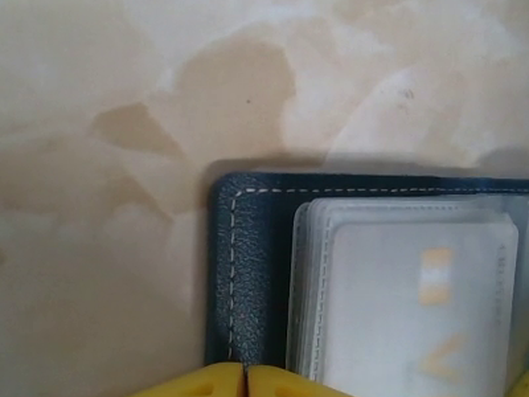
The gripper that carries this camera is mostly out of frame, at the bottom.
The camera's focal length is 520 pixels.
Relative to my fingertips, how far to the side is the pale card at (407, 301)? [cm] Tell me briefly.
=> For the pale card at (407, 301): 3.2cm to the right.
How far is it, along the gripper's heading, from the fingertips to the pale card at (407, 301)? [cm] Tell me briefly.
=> About 1.4cm, forward only.
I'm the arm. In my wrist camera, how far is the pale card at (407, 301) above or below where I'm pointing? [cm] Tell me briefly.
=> 0.9cm up in the wrist view.
